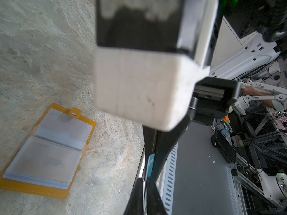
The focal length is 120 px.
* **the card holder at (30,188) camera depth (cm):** 20
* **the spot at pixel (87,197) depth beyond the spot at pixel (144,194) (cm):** 15
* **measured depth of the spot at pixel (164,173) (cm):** 36
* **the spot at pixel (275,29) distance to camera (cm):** 12
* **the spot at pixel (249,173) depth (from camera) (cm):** 72
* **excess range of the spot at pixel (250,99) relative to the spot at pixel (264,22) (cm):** 99
